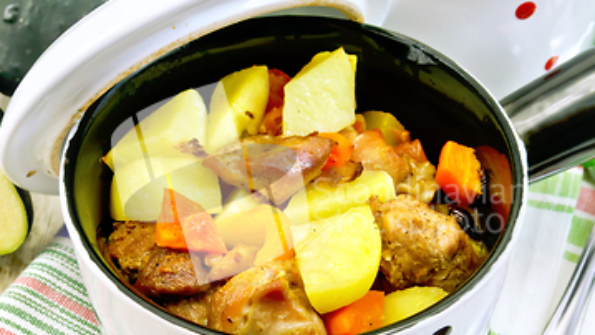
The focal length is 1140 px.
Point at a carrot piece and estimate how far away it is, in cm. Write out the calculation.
Location: (498, 179)
Opposite edges: (489, 146), (506, 219)
Apparent size = √((506 - 489)² + (219 - 146)²) = 75 px
Real size ≈ 2.2 cm
Depth = focal length × real size / apparent size = 1140 × 2.2 / 75 = 33.4 cm
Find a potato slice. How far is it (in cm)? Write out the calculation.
Location: (153, 184)
Opposite edges: (110, 194), (217, 178)
Apparent size = √((217 - 110)² + (194 - 178)²) = 108 px
Real size ≈ 3.3 cm
Depth = focal length × real size / apparent size = 1140 × 3.3 / 108 = 34.8 cm
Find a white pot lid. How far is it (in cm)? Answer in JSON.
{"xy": [171, 29], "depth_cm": 30.9}
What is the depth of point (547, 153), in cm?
34.7
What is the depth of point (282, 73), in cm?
37.6
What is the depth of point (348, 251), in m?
0.320
